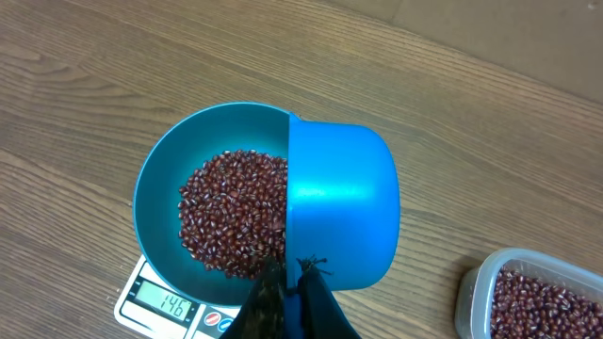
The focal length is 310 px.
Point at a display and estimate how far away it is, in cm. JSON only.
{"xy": [154, 296], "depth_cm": 29.1}
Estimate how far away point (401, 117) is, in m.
0.40
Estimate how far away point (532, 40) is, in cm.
39.3
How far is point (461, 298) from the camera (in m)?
0.32
